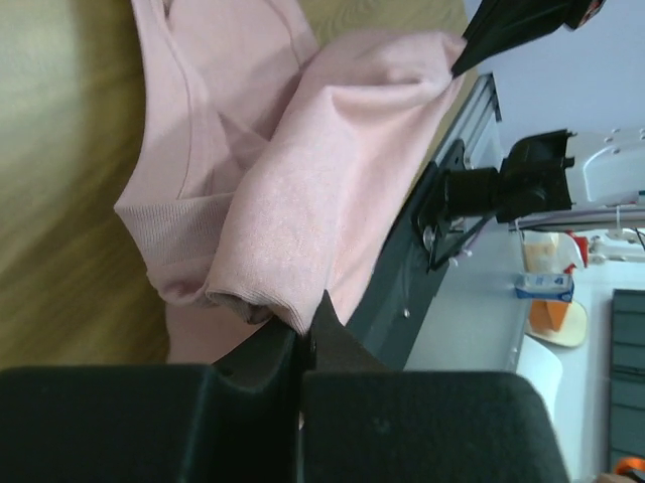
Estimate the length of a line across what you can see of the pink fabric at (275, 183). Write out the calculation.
True size ≈ 14.0 cm
Edges: (134, 172), (404, 194)
Size in the image = sqrt((404 - 134)^2 + (194 - 172)^2) = 271 px
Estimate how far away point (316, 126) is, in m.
0.177
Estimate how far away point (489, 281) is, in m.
0.689
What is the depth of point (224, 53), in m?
0.232
